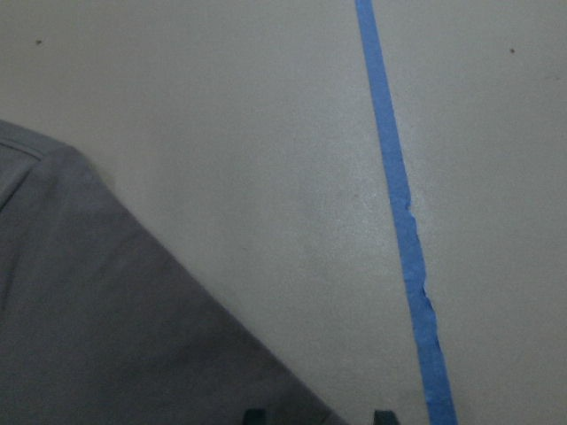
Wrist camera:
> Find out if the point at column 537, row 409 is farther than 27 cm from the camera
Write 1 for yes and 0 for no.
0
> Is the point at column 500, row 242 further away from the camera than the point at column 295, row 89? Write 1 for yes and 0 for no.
0
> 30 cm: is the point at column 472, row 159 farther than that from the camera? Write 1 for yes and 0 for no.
0
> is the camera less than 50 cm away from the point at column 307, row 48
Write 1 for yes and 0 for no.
1
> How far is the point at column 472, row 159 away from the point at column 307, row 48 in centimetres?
about 11.7 cm
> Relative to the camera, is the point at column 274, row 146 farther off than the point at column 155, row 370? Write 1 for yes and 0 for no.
1
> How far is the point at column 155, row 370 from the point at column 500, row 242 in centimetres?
about 16.0 cm
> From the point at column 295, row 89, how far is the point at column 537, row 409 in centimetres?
about 18.7 cm
